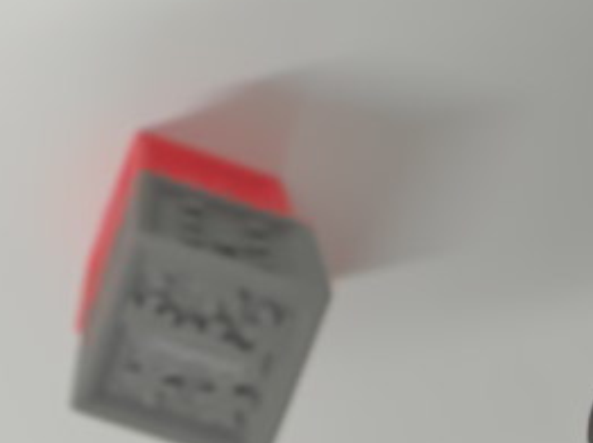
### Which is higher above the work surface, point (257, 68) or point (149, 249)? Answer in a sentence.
Point (149, 249) is higher.

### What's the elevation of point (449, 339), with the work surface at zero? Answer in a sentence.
Its height is 0.0 inches.

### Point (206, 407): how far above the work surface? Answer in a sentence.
Its height is 4.1 inches.

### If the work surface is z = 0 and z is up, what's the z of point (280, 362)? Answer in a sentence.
It's 4.2 inches up.

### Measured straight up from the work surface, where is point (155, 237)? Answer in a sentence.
Its height is 4.1 inches.

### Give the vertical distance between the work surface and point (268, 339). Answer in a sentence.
Its height is 4.1 inches.

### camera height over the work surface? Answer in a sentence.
It's 14.8 inches up.

